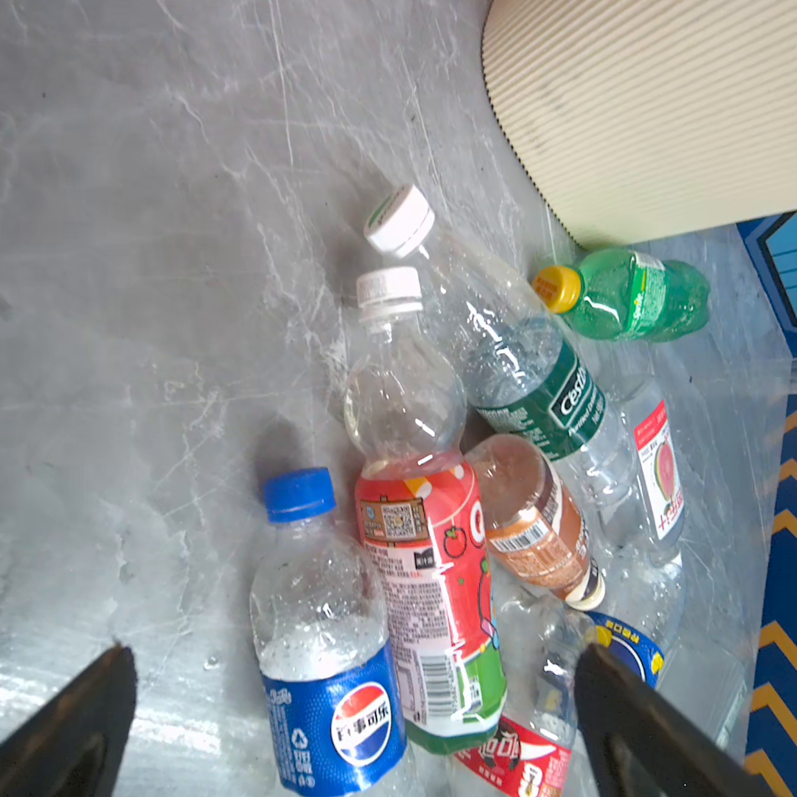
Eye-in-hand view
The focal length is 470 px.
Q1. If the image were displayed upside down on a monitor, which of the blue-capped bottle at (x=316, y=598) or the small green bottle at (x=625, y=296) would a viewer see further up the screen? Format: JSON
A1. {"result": "the blue-capped bottle"}

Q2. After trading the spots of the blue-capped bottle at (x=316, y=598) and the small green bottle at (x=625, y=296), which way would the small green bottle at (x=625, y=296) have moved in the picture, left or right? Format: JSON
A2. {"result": "left"}

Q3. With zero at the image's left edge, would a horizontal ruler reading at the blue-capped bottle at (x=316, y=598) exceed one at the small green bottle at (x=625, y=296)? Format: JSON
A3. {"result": "no"}

